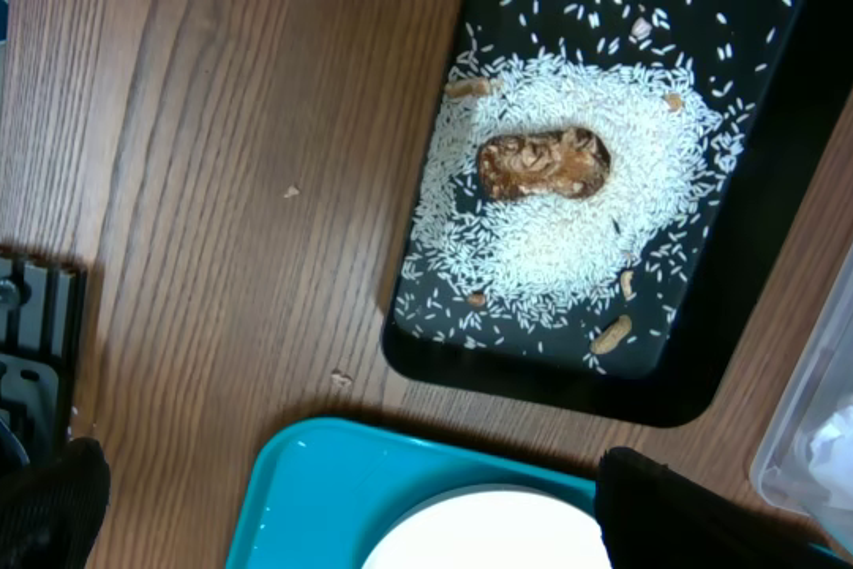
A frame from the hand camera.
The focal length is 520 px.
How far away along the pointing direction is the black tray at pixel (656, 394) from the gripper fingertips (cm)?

17.7

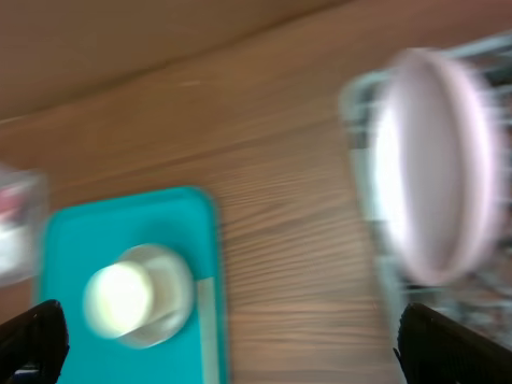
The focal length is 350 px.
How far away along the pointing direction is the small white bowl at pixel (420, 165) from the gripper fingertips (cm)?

18.4

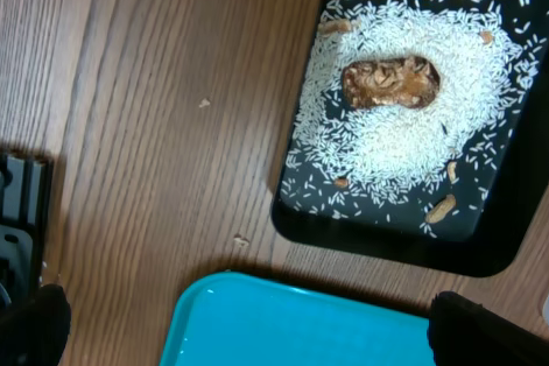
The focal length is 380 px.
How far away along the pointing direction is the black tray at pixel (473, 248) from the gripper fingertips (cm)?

17.9

